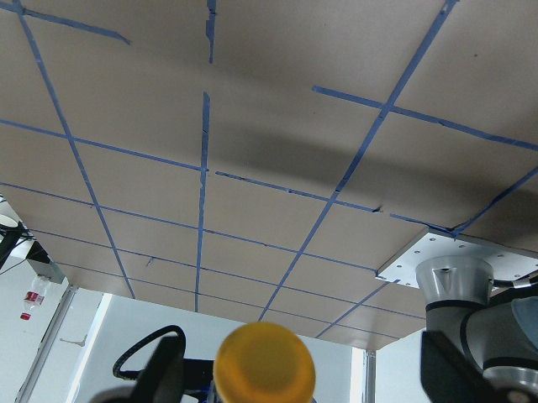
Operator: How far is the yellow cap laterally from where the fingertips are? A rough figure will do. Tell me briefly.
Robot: Approximately 14 mm left.
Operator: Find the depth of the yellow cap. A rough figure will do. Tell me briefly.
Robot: It's 144 mm away.
